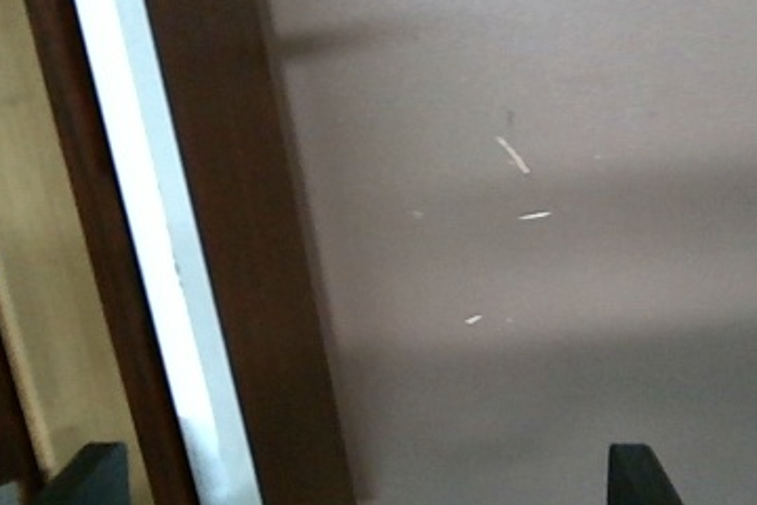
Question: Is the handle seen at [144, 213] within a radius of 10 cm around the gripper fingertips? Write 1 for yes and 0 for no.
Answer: 1

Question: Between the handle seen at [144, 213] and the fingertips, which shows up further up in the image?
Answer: the handle seen at [144, 213]

